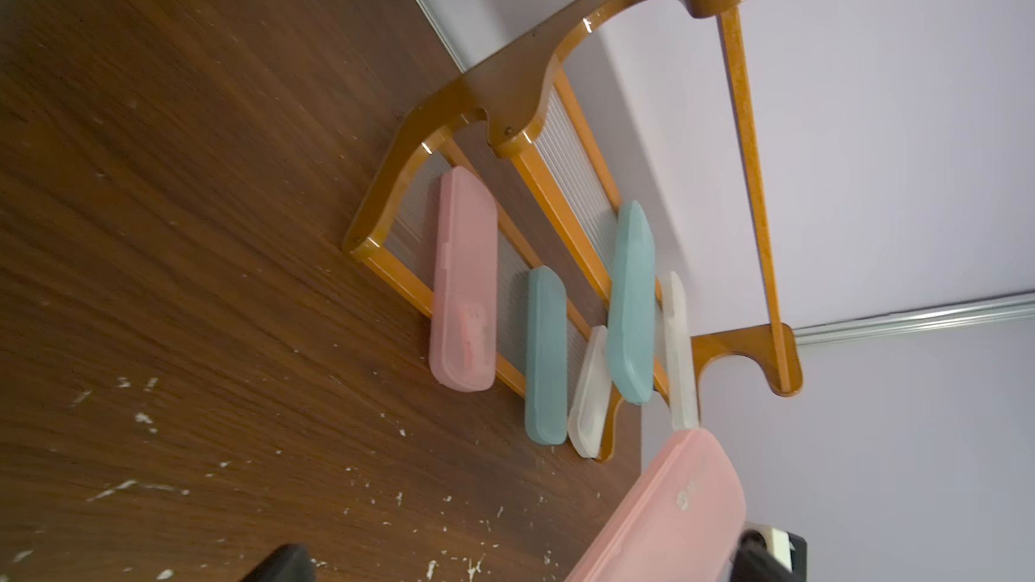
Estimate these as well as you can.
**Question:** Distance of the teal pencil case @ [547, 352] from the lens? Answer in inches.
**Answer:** 19.9 inches.

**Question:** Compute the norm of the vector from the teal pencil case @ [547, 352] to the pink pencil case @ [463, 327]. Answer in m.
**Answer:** 0.159 meters.

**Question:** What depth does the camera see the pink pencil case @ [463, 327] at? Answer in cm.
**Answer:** 37.3 centimeters.

